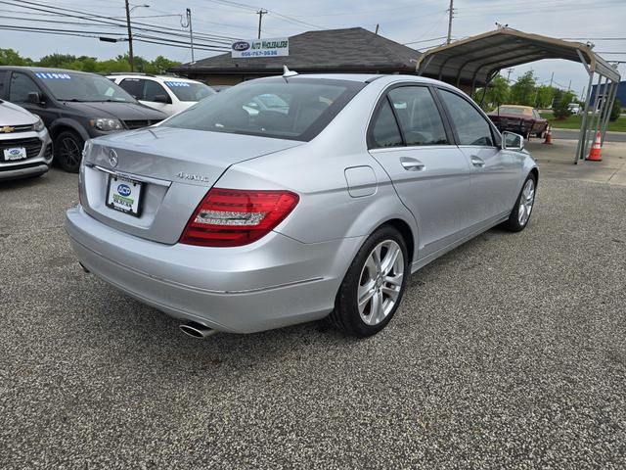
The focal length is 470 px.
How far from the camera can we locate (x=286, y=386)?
232cm

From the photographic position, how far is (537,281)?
3.76 m

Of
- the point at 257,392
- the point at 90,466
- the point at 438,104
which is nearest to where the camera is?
the point at 90,466

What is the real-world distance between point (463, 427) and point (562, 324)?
1396mm

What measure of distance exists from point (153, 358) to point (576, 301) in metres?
2.92

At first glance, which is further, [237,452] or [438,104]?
[438,104]

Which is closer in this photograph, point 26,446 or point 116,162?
point 26,446

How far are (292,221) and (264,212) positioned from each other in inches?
5.4

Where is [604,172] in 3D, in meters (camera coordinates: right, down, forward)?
(6.59, -1.40, 10.55)

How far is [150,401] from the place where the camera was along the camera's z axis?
2170mm

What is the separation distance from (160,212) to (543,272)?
3.24 m

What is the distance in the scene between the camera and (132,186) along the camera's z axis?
2311 mm

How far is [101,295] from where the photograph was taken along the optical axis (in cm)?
322

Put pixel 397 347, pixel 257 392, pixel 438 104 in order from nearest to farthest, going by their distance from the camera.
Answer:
1. pixel 257 392
2. pixel 397 347
3. pixel 438 104

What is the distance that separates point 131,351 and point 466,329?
1992 millimetres

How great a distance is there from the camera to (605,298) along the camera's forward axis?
3465 mm

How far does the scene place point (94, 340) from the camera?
2666mm

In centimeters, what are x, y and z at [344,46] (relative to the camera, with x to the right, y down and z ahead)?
(174, -1030, 2556)

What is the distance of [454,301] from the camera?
10.9 ft

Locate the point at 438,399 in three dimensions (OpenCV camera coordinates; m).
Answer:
(0.60, 0.79, 2.24)

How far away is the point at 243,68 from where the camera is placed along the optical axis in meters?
25.7

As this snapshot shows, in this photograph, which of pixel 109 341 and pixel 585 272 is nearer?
pixel 109 341

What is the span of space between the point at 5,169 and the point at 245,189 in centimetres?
526
